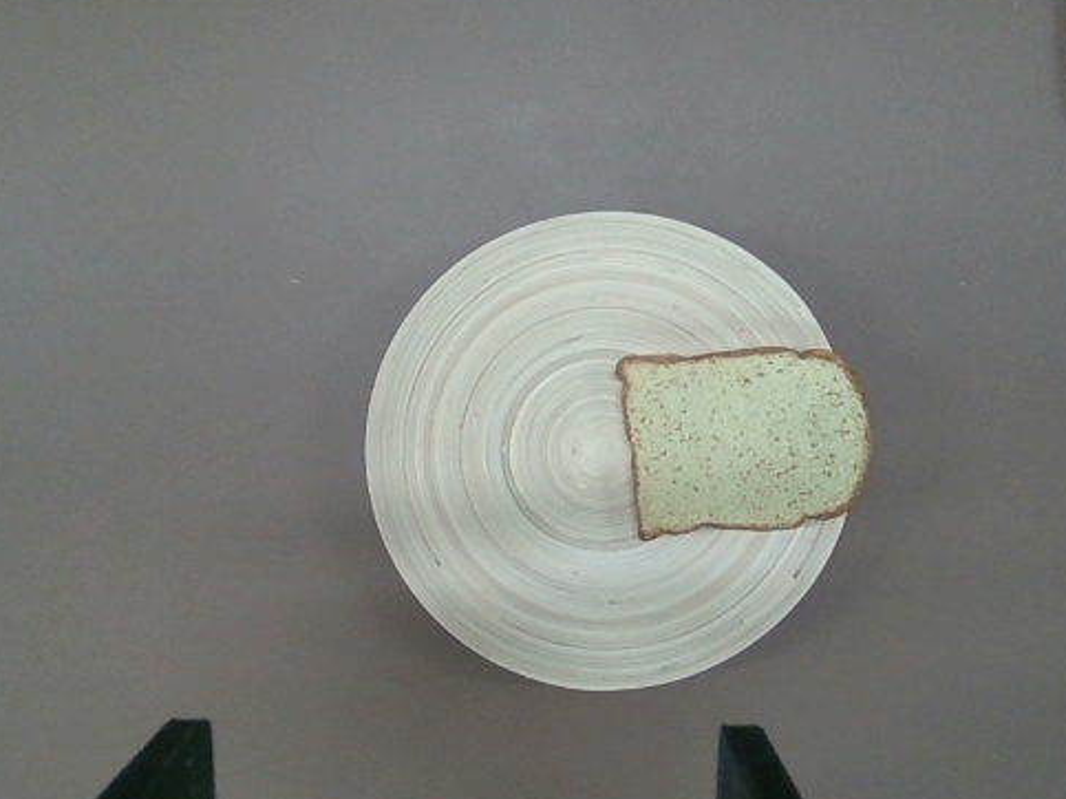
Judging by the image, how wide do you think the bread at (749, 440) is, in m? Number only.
0.137
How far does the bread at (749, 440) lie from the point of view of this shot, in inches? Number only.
20.1
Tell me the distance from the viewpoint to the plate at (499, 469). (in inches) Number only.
21.7
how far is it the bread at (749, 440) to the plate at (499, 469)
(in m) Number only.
0.157
